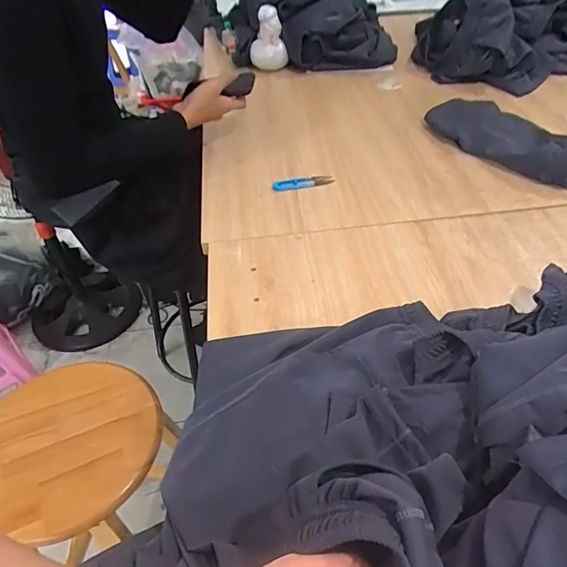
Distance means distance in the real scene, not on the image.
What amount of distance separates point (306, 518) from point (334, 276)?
0.424 meters

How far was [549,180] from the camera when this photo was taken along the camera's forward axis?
32.19 inches

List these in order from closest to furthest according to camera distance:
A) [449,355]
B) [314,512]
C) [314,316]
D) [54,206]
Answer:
[314,512] < [449,355] < [314,316] < [54,206]

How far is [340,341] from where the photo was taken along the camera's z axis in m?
0.576

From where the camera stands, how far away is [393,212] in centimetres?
79.9

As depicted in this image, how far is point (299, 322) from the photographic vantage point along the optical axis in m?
0.623

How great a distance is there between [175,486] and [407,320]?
1.088 feet

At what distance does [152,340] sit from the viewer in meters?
1.592

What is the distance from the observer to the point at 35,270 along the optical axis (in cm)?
166.2

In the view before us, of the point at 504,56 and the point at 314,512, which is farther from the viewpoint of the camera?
the point at 504,56

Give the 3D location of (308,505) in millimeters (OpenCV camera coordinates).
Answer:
(17, 155, 310)

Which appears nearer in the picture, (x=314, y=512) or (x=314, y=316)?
(x=314, y=512)

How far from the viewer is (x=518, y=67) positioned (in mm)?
1111

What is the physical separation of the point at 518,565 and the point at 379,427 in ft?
0.585

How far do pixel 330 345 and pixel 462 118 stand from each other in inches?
25.08

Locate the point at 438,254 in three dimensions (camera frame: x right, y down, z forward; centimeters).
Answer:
(24.9, -4.6, 70.9)

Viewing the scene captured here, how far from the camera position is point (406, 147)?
3.059 ft

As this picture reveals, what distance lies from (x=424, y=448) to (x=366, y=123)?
2.627 feet

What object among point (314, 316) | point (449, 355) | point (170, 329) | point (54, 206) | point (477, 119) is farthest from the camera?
point (170, 329)

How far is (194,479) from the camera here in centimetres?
46.4

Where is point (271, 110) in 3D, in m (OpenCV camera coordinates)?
(-0.029, -0.430, 1.132)

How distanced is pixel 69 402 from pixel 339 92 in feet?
3.047

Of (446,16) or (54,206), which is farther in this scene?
(446,16)
